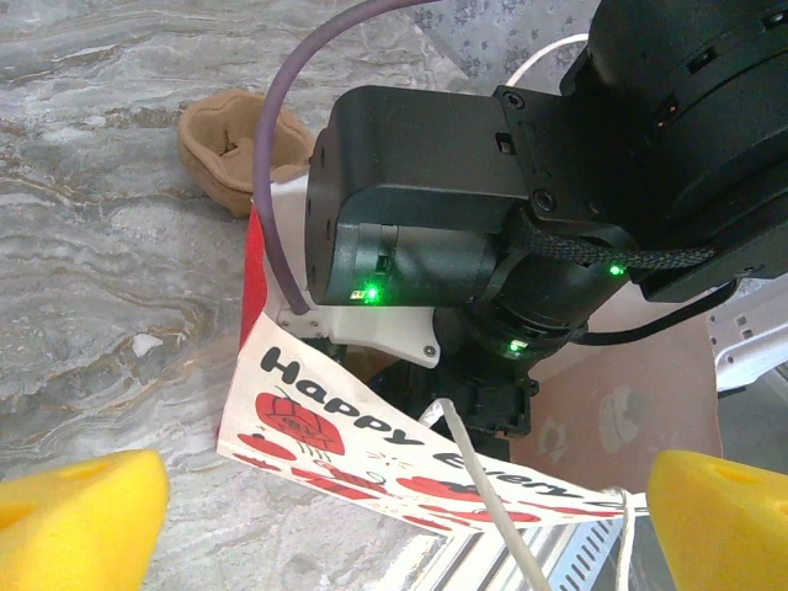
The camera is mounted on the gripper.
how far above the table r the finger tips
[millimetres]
About 323 millimeters.
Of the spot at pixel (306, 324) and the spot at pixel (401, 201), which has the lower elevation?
The spot at pixel (306, 324).
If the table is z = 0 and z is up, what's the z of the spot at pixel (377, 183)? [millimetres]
About 325 millimeters.
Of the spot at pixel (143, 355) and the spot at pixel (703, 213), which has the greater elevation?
The spot at pixel (703, 213).
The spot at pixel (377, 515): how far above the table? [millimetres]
About 0 millimeters.
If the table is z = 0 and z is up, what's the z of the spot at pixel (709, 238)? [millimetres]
About 351 millimeters.
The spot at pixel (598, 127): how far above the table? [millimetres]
About 334 millimeters.
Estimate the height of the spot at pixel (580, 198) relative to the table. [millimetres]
About 332 millimeters.
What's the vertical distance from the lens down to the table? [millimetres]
About 413 millimeters.
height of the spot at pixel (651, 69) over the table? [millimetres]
About 363 millimeters.
